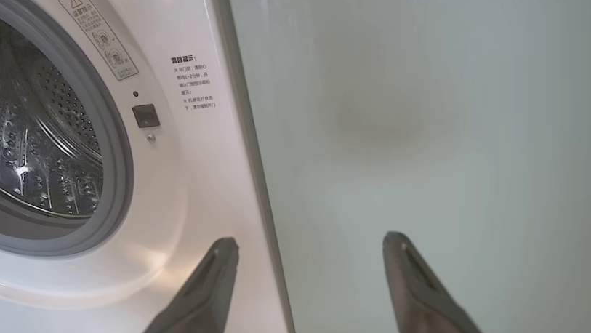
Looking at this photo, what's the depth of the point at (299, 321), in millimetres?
458
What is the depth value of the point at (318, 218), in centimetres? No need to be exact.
38
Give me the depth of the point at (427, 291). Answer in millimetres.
78
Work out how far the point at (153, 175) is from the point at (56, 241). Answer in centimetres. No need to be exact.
19
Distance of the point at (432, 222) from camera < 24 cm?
no
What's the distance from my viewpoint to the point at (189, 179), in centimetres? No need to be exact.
37
